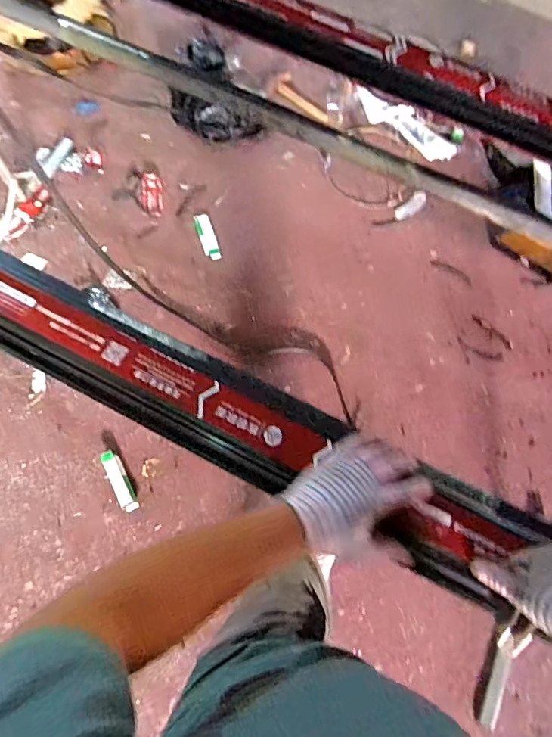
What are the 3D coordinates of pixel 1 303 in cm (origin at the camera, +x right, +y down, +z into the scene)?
(-36.6, -8.6, 65.7)

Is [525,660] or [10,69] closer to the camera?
[525,660]

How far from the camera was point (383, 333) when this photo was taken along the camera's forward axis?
1758mm

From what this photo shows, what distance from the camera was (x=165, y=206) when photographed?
1911mm

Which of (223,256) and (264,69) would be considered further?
(264,69)

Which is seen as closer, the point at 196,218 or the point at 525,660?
the point at 525,660

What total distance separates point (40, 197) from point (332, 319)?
119.4cm

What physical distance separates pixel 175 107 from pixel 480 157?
1308 mm

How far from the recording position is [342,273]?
1.983m

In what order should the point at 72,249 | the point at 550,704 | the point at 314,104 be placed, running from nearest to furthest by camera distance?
the point at 550,704, the point at 72,249, the point at 314,104

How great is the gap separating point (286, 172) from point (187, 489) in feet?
4.338

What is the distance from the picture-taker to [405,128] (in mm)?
2068

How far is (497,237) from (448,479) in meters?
1.498

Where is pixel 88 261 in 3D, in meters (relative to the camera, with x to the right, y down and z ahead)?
(-0.693, -0.394, 1.822)

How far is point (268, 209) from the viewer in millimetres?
2083

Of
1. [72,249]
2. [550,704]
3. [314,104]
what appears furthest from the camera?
[314,104]

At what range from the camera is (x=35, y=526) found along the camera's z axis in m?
1.494

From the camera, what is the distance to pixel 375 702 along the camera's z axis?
0.363 meters

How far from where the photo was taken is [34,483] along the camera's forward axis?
5.048 ft

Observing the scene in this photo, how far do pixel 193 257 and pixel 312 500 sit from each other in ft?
4.849

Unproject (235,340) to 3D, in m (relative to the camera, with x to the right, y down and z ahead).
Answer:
(-0.142, -0.097, 1.735)

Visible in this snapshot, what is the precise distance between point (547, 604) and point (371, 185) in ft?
5.720

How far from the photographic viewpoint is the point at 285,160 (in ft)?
6.636
